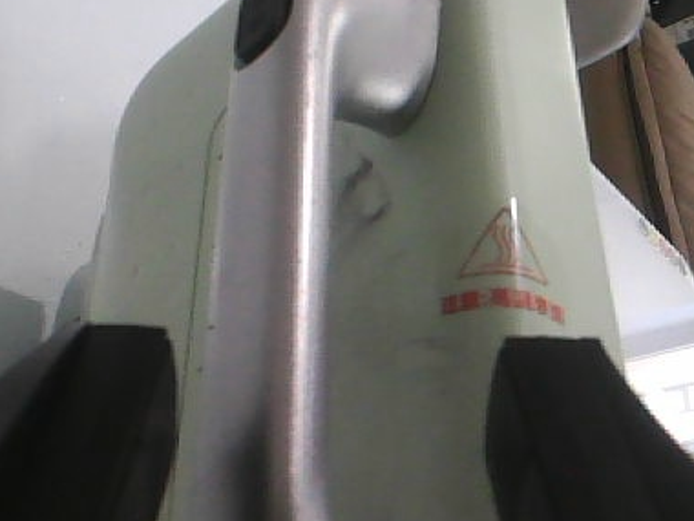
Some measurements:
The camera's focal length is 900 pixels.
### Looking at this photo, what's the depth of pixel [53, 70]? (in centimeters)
approximately 39.4 centimetres

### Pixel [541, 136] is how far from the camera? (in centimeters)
approximately 15.6 centimetres

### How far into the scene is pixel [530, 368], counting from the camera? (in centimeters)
approximately 10.9 centimetres

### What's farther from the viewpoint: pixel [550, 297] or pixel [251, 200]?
pixel [550, 297]

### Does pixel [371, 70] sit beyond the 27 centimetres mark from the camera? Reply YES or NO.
NO

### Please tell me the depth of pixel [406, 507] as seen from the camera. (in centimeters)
approximately 13.2 centimetres

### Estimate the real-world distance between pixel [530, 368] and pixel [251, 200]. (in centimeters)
approximately 3.9 centimetres

